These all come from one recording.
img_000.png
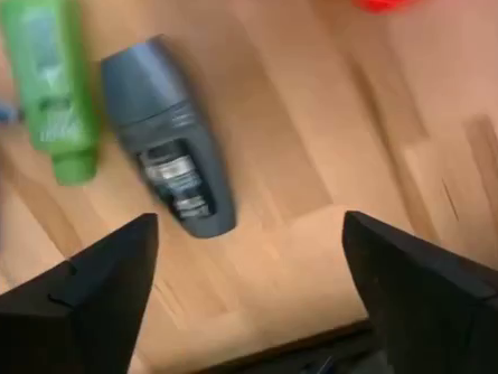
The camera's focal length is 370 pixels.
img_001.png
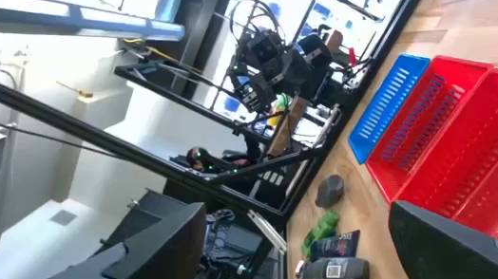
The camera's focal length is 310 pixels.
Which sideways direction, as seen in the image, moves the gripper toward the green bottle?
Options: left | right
right
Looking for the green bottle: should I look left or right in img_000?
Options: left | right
left
